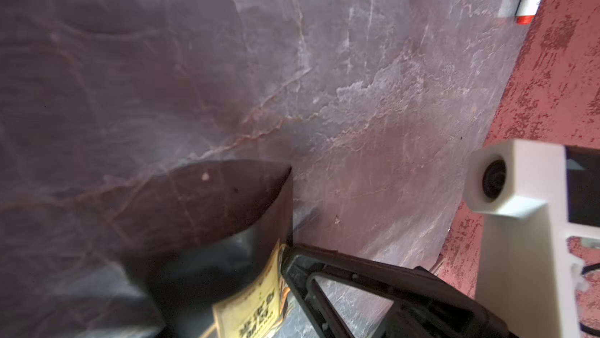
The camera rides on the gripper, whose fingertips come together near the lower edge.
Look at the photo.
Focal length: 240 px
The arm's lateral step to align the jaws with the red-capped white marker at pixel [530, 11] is 26cm right.
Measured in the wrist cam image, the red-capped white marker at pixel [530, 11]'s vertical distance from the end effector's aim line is 13cm up.
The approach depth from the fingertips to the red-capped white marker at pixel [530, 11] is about 25cm.
